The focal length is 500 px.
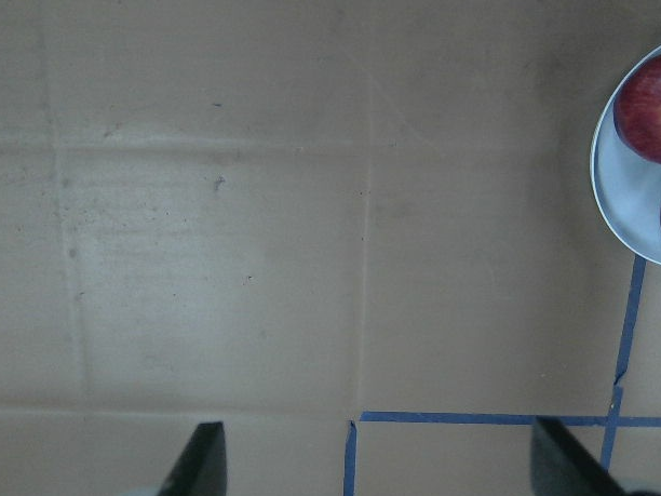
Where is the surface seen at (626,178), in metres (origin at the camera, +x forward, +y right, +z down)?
(0.393, 0.237, -0.055)

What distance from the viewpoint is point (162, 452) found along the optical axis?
466mm

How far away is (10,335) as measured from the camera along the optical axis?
443 mm

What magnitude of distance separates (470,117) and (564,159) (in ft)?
0.28

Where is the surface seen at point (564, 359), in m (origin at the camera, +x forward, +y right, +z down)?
(0.436, 0.206, 0.098)

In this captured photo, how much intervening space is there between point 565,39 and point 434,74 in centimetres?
10.2

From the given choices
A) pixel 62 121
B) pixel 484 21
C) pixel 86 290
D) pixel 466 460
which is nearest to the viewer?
pixel 484 21

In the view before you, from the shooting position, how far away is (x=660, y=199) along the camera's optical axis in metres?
0.40

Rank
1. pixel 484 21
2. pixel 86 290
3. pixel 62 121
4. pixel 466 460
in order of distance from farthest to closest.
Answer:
1. pixel 466 460
2. pixel 86 290
3. pixel 62 121
4. pixel 484 21

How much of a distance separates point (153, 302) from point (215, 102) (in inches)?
6.95

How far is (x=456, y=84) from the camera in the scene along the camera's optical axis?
387 millimetres

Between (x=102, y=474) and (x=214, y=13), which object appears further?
(x=102, y=474)

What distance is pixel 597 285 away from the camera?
1.378ft

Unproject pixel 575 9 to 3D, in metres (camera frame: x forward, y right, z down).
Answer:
(0.371, 0.185, -0.181)

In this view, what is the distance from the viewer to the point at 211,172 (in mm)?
407

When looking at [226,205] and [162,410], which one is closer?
[226,205]

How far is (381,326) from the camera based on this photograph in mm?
433

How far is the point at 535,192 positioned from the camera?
40.3 centimetres

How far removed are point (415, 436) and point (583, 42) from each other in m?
0.36

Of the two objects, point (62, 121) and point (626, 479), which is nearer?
point (62, 121)

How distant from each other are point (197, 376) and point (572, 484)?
0.38 metres

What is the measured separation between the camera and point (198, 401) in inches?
17.85

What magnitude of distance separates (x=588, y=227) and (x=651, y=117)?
0.352ft
